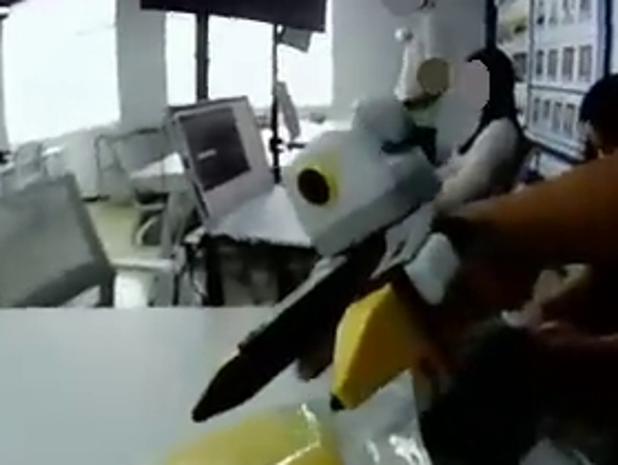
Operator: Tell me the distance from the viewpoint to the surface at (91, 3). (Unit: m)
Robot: 4.229 m.
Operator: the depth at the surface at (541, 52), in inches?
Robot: About 105.8 in.
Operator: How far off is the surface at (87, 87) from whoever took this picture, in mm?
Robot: The camera is 4504 mm from the surface at (87, 87).
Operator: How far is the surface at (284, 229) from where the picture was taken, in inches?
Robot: Looks like 34.4 in.
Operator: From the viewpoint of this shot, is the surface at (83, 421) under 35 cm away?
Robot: nope
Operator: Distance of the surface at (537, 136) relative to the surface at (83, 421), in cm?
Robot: Close to 312.4 cm.
